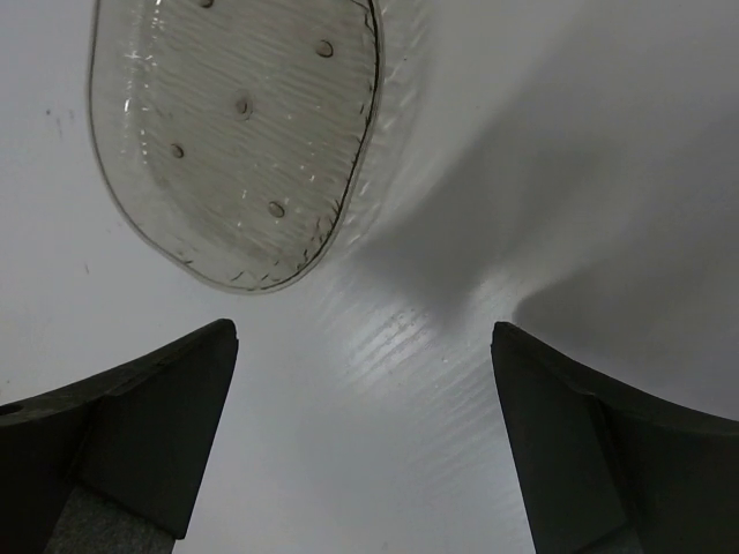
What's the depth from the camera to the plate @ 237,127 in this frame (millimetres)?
194 mm
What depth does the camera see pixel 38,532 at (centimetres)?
6.8 cm
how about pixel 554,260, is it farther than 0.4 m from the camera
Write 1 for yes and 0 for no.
0
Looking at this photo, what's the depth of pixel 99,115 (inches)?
9.3 in
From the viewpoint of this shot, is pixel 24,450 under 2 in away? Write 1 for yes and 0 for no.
0
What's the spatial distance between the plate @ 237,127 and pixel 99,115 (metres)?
0.097 m
